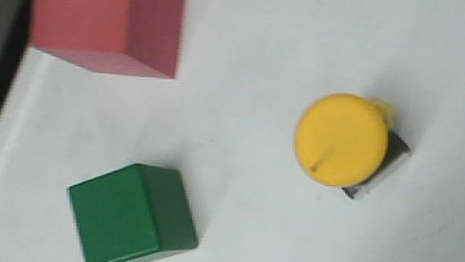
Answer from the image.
What's the minimum gripper opening that fits around the green cube near (132,214) in meters? 0.063 m, roughly.
What is the Euclidean distance between the pink cube near (108,6) and the green cube near (132,214) in meters? Looks like 0.107 m.
Camera distance of the green cube near (132,214) in meters? Maybe 0.315 m.
Distance of the pink cube near (108,6) from the lens in meters? Maybe 0.309 m.
